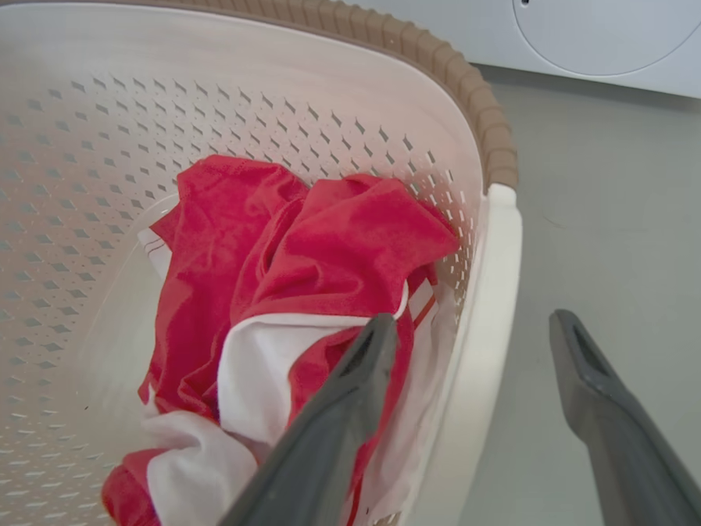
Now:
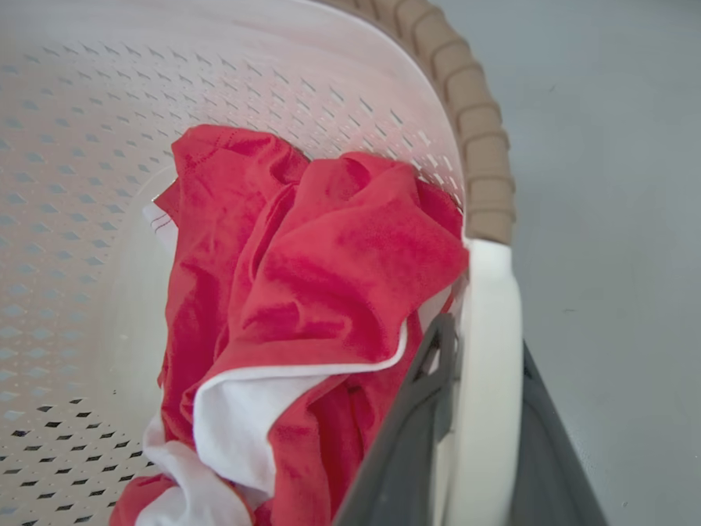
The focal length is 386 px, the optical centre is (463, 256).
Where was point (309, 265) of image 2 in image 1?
moved
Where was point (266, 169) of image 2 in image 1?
moved
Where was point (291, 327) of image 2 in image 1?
moved
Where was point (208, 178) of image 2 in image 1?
moved
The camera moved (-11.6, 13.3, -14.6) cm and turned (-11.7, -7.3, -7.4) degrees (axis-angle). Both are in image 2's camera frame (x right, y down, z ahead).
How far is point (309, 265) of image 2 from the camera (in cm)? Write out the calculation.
Same point in image 1: it moved, so can't triangulate
Depth ≈ 13.0 cm
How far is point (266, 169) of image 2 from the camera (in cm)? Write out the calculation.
Same point in image 1: it moved, so can't triangulate
Depth ≈ 18.4 cm
